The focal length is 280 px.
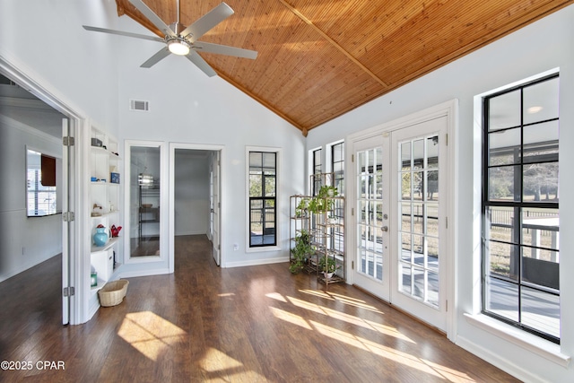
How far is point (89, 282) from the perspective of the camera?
3.19m

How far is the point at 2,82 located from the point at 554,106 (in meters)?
6.20

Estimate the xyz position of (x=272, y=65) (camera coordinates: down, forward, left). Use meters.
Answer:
(-2.02, 4.50, 0.24)

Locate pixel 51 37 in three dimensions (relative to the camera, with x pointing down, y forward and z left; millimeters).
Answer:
(-1365, 2469, 2083)

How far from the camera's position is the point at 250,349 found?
2.63m

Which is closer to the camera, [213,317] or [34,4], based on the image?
[34,4]

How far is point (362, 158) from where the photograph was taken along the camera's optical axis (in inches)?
164

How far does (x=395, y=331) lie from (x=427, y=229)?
3.79 feet

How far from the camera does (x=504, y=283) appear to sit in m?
2.45

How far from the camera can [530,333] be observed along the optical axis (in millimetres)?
2234

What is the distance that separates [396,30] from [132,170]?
458 cm

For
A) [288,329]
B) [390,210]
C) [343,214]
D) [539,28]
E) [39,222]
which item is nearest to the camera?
[539,28]

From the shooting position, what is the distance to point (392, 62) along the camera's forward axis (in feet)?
10.7

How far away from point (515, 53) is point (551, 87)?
1.26 ft

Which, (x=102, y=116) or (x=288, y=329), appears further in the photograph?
(x=102, y=116)

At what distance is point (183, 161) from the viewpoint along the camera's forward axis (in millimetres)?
9297

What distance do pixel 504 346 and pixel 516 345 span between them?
0.10 m

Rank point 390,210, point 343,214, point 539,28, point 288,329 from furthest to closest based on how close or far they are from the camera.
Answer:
1. point 343,214
2. point 390,210
3. point 288,329
4. point 539,28

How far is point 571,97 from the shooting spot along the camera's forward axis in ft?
6.25

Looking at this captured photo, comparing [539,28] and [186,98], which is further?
[186,98]

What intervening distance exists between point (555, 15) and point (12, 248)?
7478mm

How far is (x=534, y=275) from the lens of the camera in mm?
2254

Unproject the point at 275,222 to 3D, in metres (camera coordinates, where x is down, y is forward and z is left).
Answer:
(0.66, 5.89, 0.24)
